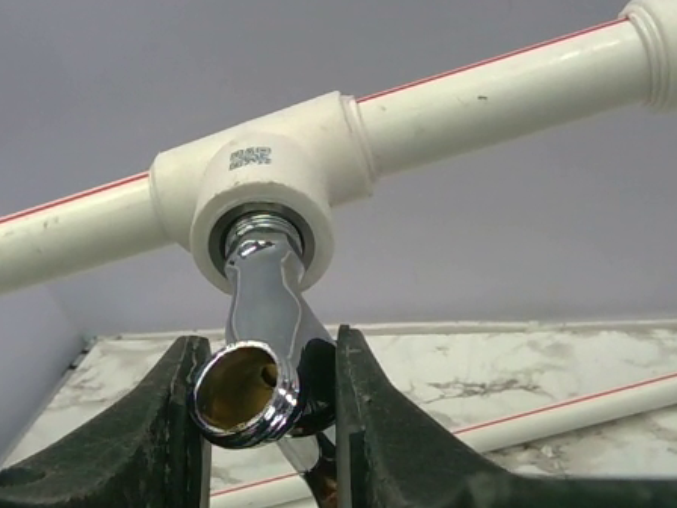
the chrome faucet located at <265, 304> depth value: 136 mm.
